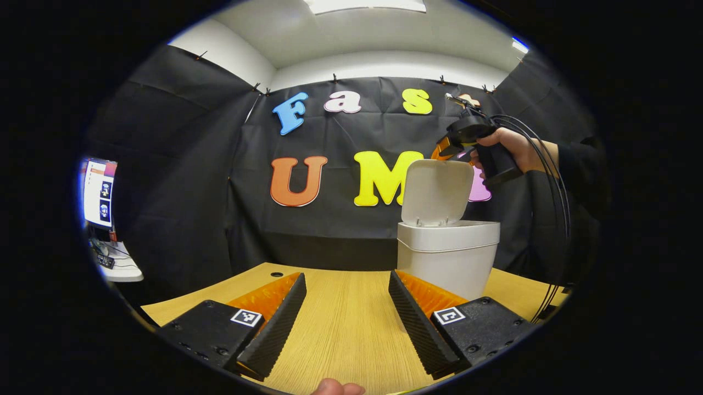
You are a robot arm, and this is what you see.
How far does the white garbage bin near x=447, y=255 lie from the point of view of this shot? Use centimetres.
About 24.3 centimetres.
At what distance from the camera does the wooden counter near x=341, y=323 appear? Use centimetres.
About 32.1 centimetres.
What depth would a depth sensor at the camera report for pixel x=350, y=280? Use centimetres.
About 59.7 centimetres.
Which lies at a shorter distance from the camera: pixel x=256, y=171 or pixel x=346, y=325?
Pixel x=346, y=325.
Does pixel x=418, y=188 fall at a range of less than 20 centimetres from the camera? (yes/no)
No.
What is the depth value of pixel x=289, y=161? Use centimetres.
About 82.4 centimetres.
